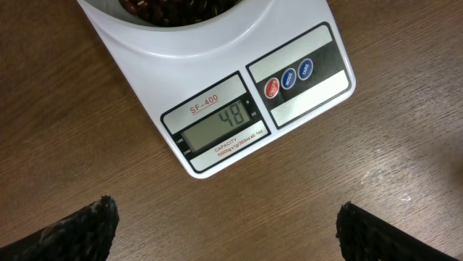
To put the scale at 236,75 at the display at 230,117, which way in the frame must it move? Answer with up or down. Down
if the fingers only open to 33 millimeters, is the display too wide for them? No
